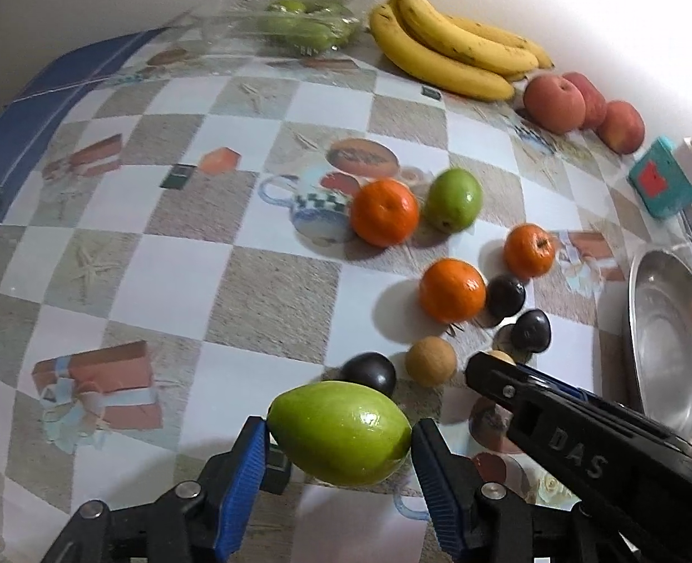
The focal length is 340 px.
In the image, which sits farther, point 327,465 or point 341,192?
point 341,192

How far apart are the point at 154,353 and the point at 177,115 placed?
0.687ft

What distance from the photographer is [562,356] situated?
0.641 ft

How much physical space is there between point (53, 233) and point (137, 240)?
0.290ft

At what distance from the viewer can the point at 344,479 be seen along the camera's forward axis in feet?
0.33

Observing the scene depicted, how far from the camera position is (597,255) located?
0.24 meters

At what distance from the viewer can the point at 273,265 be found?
197 millimetres

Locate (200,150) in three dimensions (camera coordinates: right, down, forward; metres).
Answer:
(-0.109, -0.104, 0.234)

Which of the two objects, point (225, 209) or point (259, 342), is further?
point (225, 209)

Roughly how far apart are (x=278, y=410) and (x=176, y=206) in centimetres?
16.8

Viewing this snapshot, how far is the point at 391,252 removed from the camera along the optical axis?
0.21 metres

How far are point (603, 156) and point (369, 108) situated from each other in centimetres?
31.4

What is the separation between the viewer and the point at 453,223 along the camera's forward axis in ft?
0.66

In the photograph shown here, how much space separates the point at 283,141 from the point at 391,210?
0.12 meters

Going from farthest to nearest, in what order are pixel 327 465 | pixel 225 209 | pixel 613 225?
1. pixel 613 225
2. pixel 225 209
3. pixel 327 465

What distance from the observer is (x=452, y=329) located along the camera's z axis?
0.634 feet

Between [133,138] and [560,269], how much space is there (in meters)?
0.36

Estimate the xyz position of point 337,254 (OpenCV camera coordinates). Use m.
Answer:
(-0.005, -0.016, 0.206)

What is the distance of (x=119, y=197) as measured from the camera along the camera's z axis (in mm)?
209

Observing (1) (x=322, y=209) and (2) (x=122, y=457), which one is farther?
(1) (x=322, y=209)

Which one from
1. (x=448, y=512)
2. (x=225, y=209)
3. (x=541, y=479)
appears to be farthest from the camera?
(x=225, y=209)

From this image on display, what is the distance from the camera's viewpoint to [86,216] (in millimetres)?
200

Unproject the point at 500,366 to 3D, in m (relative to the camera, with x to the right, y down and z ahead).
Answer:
(0.072, 0.037, 0.143)
